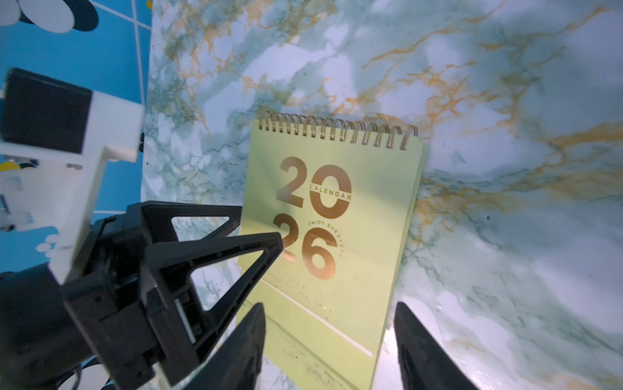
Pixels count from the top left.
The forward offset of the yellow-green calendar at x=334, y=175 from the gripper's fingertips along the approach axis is 10 centimeters.
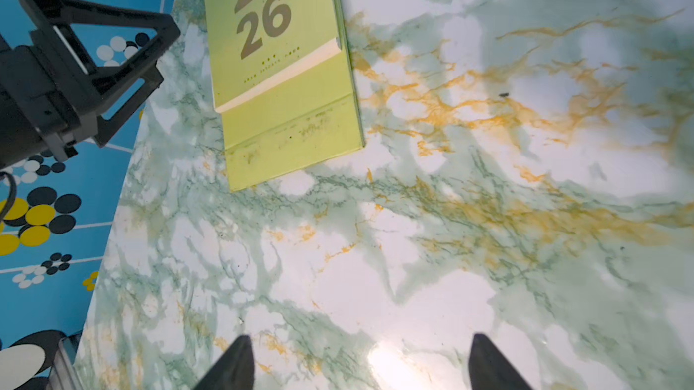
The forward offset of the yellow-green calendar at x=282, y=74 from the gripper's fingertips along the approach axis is 22 centimeters.
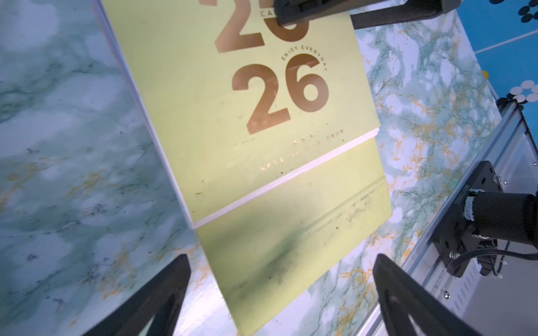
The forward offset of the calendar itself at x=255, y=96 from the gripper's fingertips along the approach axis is 5 centimeters.
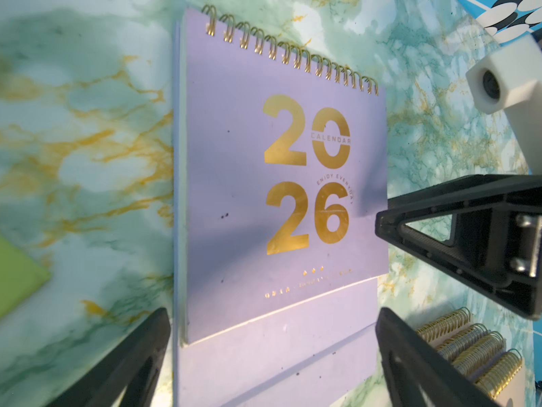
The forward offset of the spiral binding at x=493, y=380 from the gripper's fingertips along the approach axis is 4 centimeters.
